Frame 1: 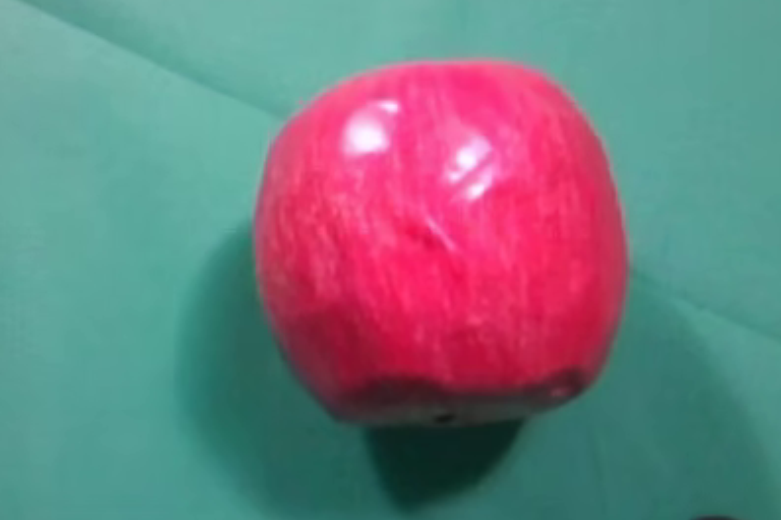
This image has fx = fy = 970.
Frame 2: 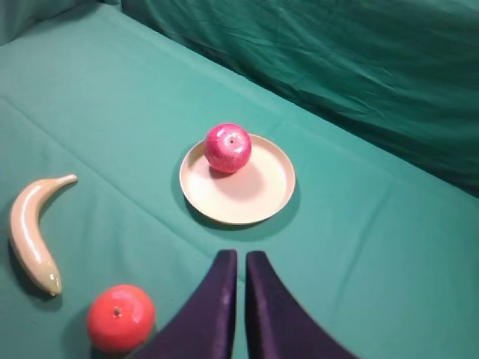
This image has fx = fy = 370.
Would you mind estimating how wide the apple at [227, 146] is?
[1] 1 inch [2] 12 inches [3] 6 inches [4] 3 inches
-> 4
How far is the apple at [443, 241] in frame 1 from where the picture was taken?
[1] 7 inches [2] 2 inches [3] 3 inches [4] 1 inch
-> 1
